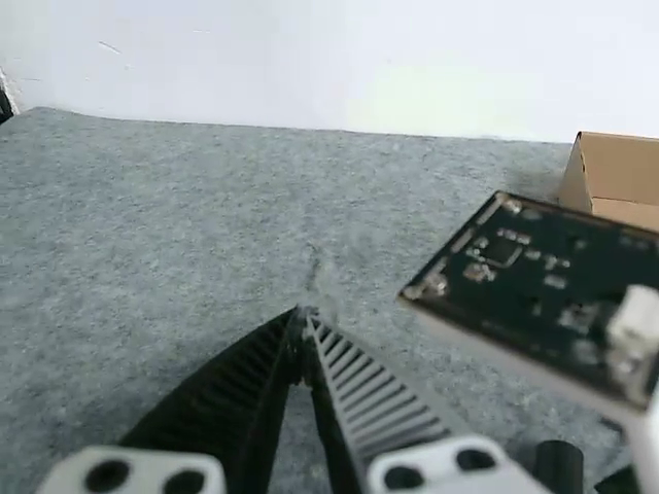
Could you estimate how far the spot at pixel (x=268, y=31) is from the camera? 16.5 inches
How far does the camera sit from the white wall seen at (x=330, y=62)? 16.7 inches
Length of the straight line joining the white wall seen at (x=330, y=62) and the spot at pixel (x=56, y=205)? 10.4 inches
The spot at pixel (x=414, y=111) or the spot at pixel (x=27, y=440): which one is nearer the camera? The spot at pixel (x=27, y=440)
